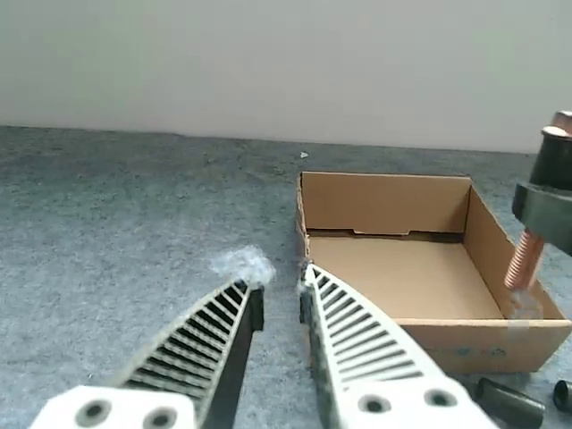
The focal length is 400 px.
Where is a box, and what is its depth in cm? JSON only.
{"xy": [384, 205], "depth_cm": 34.9}
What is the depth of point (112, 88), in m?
0.447
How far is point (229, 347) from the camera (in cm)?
9.7
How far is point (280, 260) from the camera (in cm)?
33.1
